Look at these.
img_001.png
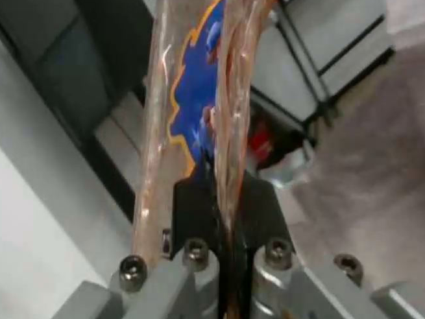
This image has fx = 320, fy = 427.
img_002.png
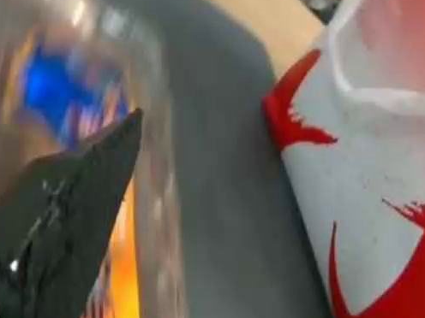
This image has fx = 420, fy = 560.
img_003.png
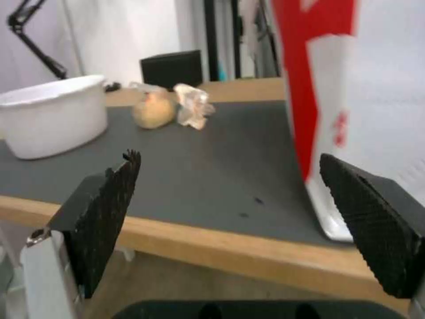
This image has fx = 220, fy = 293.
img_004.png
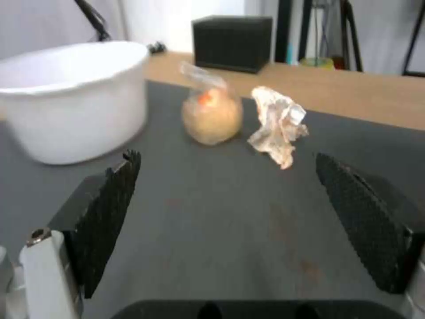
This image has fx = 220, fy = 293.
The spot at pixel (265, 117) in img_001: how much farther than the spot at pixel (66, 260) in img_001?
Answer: Around 2.049 m deeper.
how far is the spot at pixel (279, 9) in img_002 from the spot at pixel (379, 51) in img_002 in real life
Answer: They're about 0.443 m apart.
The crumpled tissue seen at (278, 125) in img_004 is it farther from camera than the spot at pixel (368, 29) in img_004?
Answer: no
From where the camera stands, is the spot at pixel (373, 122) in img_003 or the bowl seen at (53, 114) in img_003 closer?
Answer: Looks like the spot at pixel (373, 122) in img_003.
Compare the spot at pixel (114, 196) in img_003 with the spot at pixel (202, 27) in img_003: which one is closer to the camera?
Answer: The spot at pixel (114, 196) in img_003 is nearer the lens.
